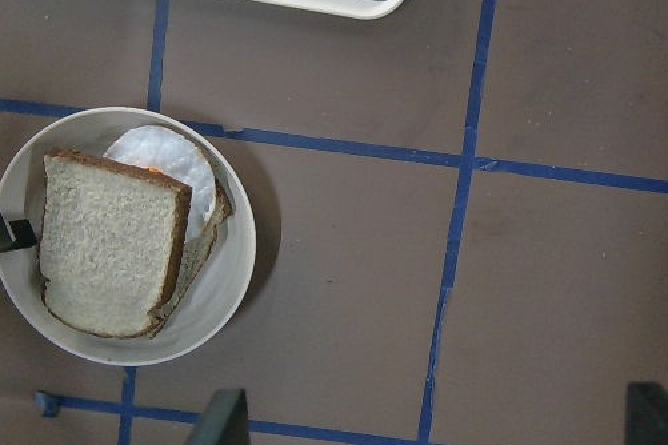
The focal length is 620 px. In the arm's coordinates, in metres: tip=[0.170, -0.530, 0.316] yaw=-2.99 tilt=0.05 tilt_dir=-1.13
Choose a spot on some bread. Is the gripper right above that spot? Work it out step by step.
Bread: at (112, 239)
Where the gripper would land: (410, 224)
Gap right in the image ≈ -0.221 m
Gap up in the image ≈ -0.002 m
Image right, in the arm's axes = (cos(yaw), sin(yaw)) = (cos(-2.99), sin(-2.99)) = (-0.989, -0.151)
Image up, in the arm's axes = (-sin(yaw), cos(yaw)) = (0.151, -0.989)
Move = gap right * image right + gap up * image up = -0.221 * (-0.989, -0.151) + (-0.002) * (0.151, -0.989) = (0.218, 0.035) m
Target = tip + move = (0.170, -0.530) + (0.218, 0.035) = (0.388, -0.495) m
Distance to move = sqrt(0.218^2 + 0.035^2) = 0.221 m
Lined up (within 0.02 m)? 0.221 >= 0.02, so no
